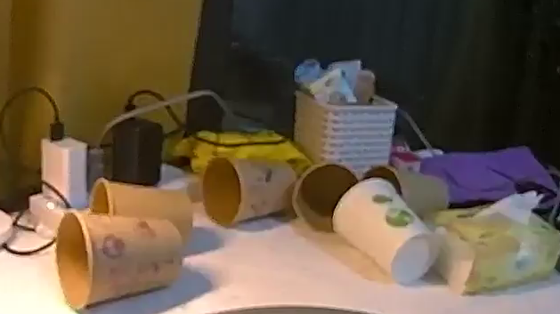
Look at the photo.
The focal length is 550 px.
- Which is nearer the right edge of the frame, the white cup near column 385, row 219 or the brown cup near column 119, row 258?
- The white cup
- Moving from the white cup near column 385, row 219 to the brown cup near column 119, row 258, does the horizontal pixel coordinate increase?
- No
